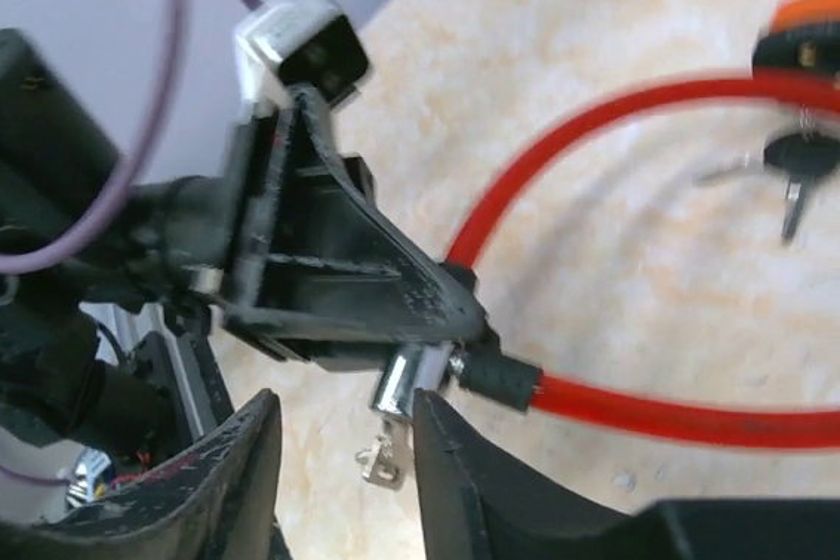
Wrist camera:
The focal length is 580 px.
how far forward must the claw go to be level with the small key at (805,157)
13.9 centimetres
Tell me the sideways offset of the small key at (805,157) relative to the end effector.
20.0 centimetres to the right
